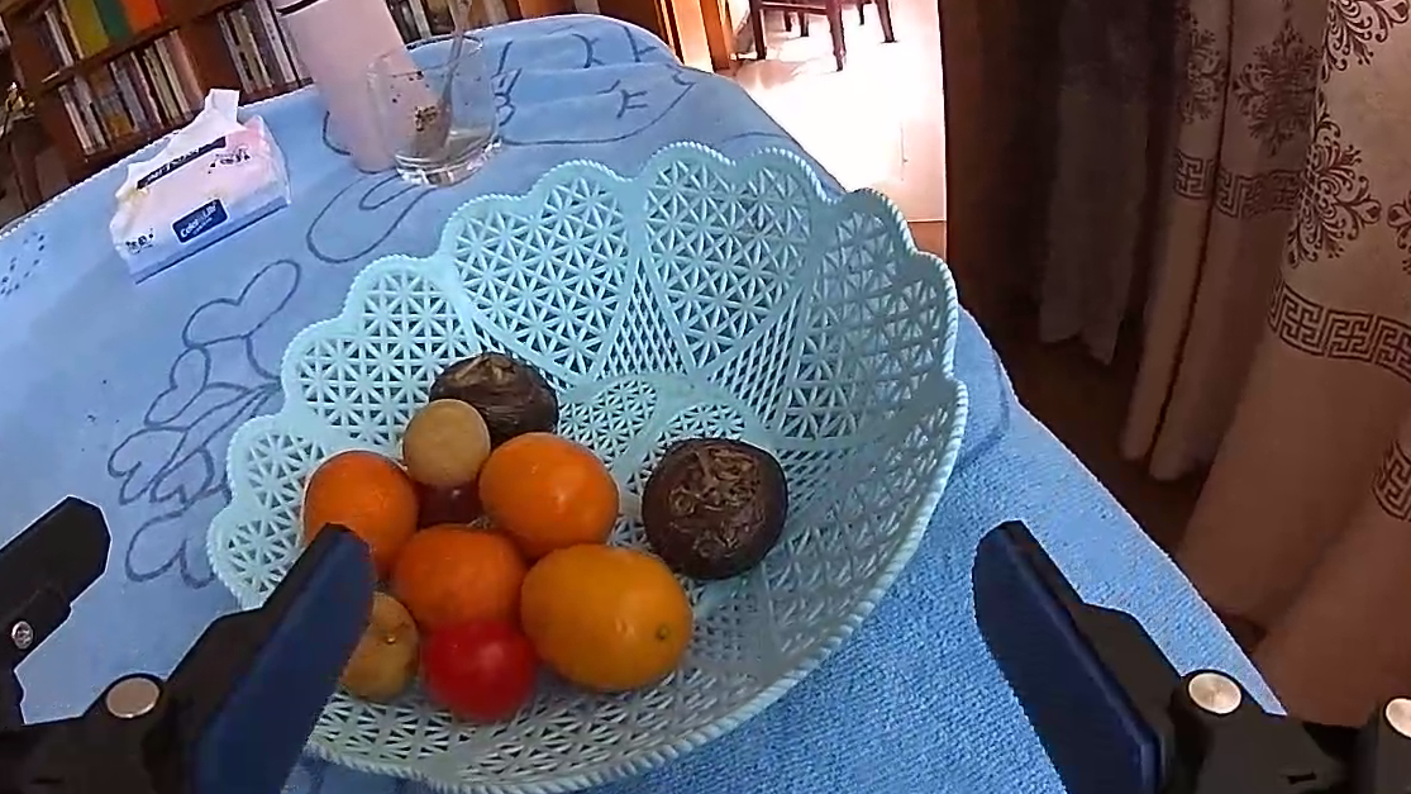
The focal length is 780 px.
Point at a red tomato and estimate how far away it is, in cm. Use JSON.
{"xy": [481, 669], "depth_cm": 16.1}
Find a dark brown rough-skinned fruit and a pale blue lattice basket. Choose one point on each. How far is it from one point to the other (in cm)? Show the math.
Dark brown rough-skinned fruit: pixel (713, 508), depth ≈ 19.2 cm
Pale blue lattice basket: pixel (699, 296), depth ≈ 26.7 cm
Gap across the image ≈ 5.5 cm
Depth gap = 26.7 - 19.2 = 7.5 cm
Straight-line distance = sqrt(gap across the image^2 + depth gap^2) = sqrt(5.5^2 + 7.5^2) = 9.3 cm
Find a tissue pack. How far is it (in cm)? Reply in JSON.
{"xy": [214, 176], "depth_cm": 44.0}
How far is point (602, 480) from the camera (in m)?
0.203
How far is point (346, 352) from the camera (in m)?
0.259
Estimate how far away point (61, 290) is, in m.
0.454
